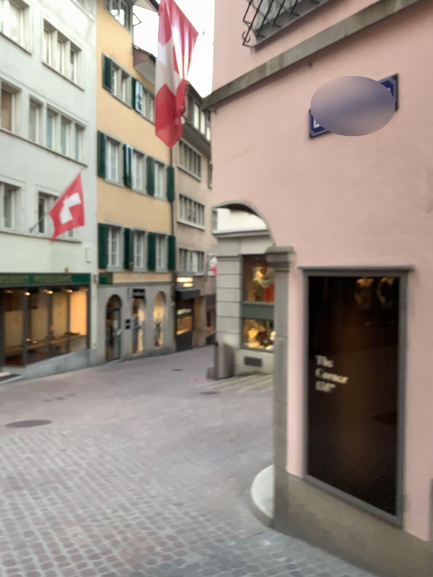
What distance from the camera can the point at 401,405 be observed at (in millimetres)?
2908

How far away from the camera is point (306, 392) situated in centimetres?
367

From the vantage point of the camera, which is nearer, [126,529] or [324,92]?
[324,92]

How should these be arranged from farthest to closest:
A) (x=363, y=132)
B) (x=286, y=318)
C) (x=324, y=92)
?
(x=286, y=318) → (x=324, y=92) → (x=363, y=132)

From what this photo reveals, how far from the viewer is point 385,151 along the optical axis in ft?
9.82

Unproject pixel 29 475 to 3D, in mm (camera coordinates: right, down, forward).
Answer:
(-1882, 1890, 4867)

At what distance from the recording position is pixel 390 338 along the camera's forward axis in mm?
2982

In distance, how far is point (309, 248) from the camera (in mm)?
3590

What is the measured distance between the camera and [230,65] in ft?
14.4

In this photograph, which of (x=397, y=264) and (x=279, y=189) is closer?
(x=397, y=264)

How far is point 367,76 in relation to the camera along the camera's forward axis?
3.11 meters

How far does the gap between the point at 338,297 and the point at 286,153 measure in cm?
121

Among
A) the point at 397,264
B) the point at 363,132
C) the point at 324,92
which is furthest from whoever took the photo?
the point at 324,92

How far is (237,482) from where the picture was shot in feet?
15.7

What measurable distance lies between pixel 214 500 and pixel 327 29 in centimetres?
390

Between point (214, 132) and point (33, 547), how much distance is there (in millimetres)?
3800

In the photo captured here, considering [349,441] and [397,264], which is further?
[349,441]

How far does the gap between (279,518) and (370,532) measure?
921 millimetres

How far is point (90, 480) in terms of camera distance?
4.78 m

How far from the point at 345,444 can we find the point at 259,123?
2581 millimetres

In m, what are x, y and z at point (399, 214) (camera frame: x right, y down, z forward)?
(1.09, -0.44, 2.92)

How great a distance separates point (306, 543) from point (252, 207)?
2.64 metres

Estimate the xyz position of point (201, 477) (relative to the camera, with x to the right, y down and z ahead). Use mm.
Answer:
(-168, 1922, 4891)
